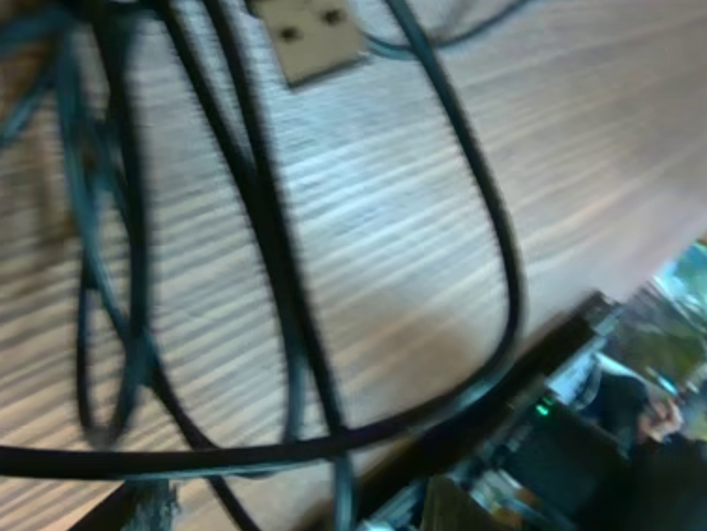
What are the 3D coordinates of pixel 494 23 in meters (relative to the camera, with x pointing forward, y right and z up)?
(0.216, 0.048, 0.083)

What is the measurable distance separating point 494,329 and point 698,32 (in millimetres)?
206

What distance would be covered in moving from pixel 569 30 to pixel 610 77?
0.06 meters

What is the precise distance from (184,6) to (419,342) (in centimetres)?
20.9

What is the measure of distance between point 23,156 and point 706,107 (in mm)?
470

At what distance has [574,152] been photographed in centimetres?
32.3

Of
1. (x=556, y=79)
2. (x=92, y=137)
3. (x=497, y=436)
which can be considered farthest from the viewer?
(x=497, y=436)

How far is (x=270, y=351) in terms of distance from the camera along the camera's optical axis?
0.21 m

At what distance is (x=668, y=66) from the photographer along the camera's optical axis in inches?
14.10

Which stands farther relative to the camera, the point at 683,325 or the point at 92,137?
the point at 683,325

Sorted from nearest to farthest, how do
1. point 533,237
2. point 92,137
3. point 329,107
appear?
point 92,137 < point 329,107 < point 533,237

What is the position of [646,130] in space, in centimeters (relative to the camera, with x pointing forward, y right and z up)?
(38.8, 17.7, 8.2)

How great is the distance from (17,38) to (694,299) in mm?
2604

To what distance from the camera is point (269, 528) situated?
28.5cm

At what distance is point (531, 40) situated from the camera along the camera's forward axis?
0.24 metres

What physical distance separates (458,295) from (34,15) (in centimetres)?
23.6

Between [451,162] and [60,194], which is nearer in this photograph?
[60,194]

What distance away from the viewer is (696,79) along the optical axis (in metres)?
0.41

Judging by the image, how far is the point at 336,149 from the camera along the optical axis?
0.19 metres

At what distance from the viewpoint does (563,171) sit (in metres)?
0.33

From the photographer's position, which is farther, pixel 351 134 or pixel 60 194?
pixel 351 134

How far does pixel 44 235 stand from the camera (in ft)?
0.43

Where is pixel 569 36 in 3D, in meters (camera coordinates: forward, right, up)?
(0.259, 0.087, 0.093)
